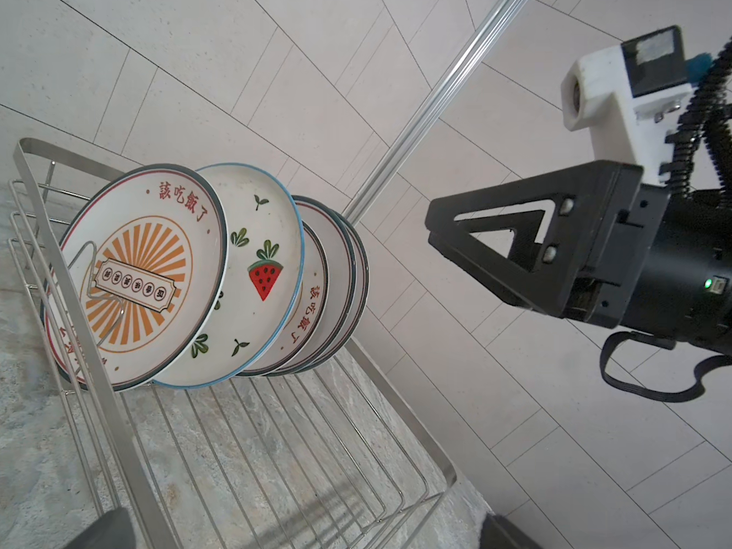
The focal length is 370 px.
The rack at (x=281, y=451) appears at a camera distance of 0.379 metres.
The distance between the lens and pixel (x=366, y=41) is 0.672 metres.
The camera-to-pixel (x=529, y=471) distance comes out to 0.712 metres.
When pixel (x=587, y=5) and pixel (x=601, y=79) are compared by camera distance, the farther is pixel (x=587, y=5).
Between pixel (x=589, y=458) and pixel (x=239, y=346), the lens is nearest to pixel (x=239, y=346).
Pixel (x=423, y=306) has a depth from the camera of 0.841 metres.
